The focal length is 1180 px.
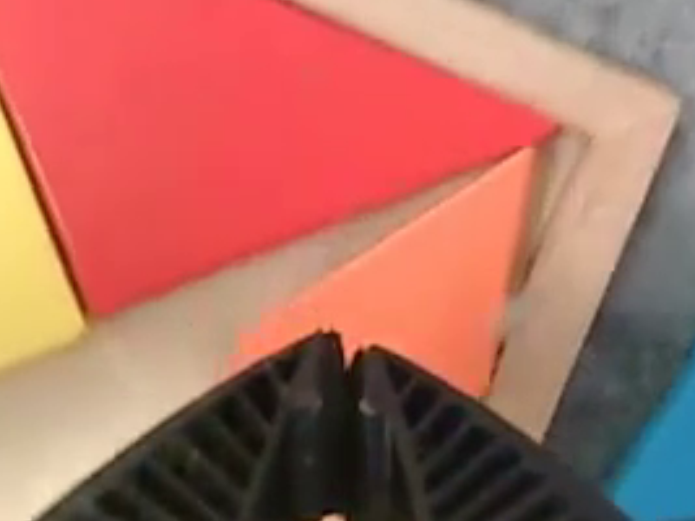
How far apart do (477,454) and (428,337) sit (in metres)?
0.061

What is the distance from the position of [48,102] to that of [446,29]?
5.7cm

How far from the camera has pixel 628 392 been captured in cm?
17.7

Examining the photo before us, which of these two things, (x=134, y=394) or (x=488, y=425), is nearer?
(x=488, y=425)

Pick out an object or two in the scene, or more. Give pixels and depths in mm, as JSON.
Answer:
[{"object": "tray", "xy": [586, 246], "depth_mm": 167}, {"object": "red triangle", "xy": [227, 121], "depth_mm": 166}]

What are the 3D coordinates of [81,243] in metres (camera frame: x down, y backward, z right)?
(-0.002, -0.165, -0.037)

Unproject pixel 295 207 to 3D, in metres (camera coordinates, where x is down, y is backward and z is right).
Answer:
(-0.007, -0.166, -0.007)

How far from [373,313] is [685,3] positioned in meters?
0.067

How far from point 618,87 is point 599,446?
0.053 meters

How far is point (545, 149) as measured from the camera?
16.9 cm

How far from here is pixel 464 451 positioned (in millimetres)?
110

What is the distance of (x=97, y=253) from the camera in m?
0.165

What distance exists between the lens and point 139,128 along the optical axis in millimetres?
165

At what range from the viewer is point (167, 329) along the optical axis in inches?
6.85

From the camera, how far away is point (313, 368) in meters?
0.122

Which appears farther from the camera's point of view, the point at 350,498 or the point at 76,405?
the point at 76,405

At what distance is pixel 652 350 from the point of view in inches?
6.98
